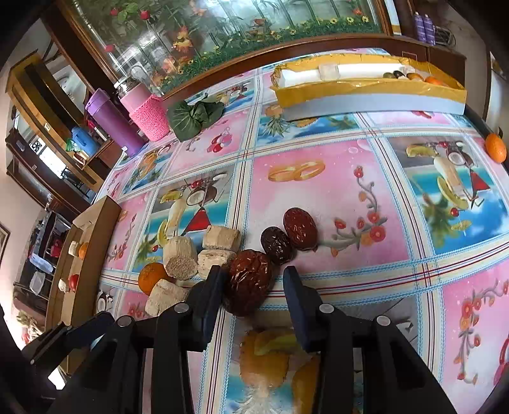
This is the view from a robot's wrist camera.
Which side of the frame should the arm head for if it wants to avoid the orange at (152, 272): right or left?
a) right b) left
a

Someone directly behind the camera, looking where it looks, wants to face the orange at (152, 272). Should they turn right or left?
a) right b) left
b

